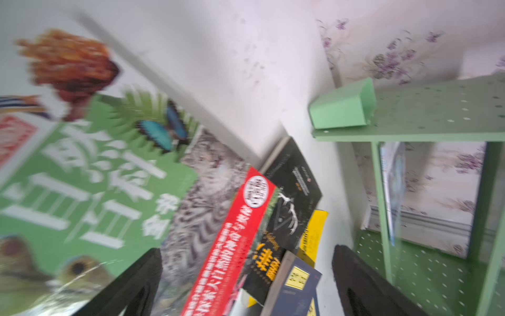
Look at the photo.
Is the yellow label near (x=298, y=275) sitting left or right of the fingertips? Right.
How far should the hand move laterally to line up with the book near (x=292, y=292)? Right by 7.2 cm.
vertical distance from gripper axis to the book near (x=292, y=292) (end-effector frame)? Down by 24.2 cm.
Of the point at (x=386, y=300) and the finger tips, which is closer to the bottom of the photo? The point at (x=386, y=300).
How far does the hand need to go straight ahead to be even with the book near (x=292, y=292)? Roughly 10.8 cm.
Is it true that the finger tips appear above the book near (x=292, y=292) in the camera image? Yes.
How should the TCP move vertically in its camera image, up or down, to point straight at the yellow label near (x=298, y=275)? Down.
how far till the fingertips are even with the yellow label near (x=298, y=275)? Roughly 12.2 cm.
